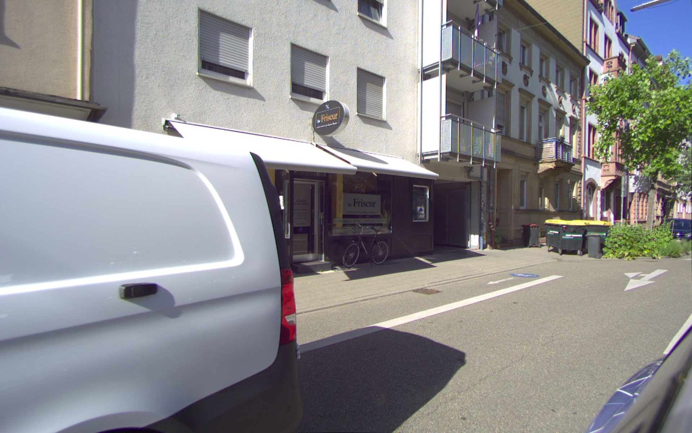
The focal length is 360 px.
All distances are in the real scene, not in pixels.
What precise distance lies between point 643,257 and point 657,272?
201 inches

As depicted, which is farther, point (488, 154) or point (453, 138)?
point (488, 154)

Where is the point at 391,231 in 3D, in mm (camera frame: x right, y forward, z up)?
(1580, 11282, -575)

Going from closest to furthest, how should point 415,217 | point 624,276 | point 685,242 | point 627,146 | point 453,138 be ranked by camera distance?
point 624,276
point 453,138
point 415,217
point 685,242
point 627,146

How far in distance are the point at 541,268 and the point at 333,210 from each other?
649 centimetres

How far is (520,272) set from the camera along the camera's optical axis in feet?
32.1

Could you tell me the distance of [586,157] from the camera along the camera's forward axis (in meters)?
23.0

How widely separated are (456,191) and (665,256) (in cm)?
804

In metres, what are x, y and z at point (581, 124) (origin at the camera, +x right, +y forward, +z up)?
(15.13, 22.56, 5.34)

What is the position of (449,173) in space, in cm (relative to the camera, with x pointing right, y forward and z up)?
(404, 1335, 140)

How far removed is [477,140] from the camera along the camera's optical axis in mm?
12033

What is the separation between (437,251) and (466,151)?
3.82 metres

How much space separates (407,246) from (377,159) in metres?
3.49

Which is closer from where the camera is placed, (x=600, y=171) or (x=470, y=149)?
(x=470, y=149)

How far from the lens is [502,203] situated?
55.6 feet

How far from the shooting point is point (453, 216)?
51.7 feet

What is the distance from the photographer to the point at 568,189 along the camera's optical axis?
21142 millimetres

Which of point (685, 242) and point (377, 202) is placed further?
point (685, 242)

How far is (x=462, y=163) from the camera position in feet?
45.0

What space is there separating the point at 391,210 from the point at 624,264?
7606 millimetres

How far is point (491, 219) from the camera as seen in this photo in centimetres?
1518

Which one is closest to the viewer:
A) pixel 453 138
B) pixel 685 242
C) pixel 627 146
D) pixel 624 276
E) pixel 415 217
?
pixel 624 276

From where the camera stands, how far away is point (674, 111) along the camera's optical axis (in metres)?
13.1
